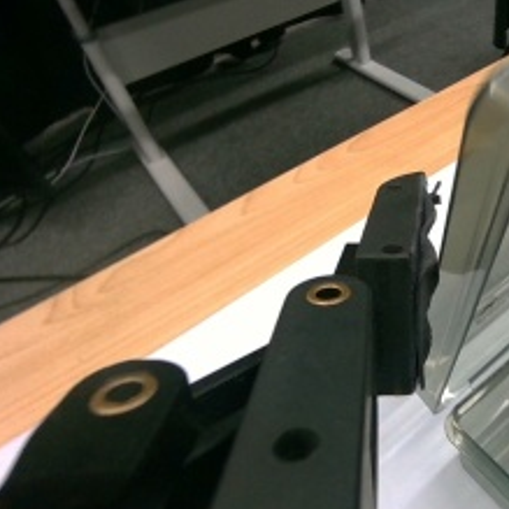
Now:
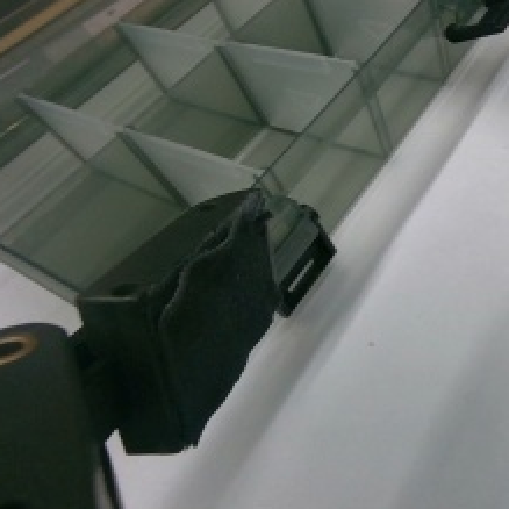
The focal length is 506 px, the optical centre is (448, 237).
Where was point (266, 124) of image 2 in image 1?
out of view
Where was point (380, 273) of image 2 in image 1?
out of view
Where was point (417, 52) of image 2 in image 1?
out of view
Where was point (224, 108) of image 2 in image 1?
out of view
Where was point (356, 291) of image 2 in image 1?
out of view
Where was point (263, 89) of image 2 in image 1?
out of view
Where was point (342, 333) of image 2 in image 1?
out of view
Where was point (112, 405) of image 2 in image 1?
on the gripper
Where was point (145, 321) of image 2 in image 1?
on the gripper
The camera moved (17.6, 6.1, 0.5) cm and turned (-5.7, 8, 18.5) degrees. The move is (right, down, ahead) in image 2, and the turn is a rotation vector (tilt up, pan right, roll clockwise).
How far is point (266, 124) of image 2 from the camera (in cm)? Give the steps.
Match in image 1: out of view, so can't triangulate
Depth ≈ 21.5 cm
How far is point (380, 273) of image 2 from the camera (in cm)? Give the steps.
Match in image 1: out of view, so can't triangulate
Depth ≈ 16.4 cm
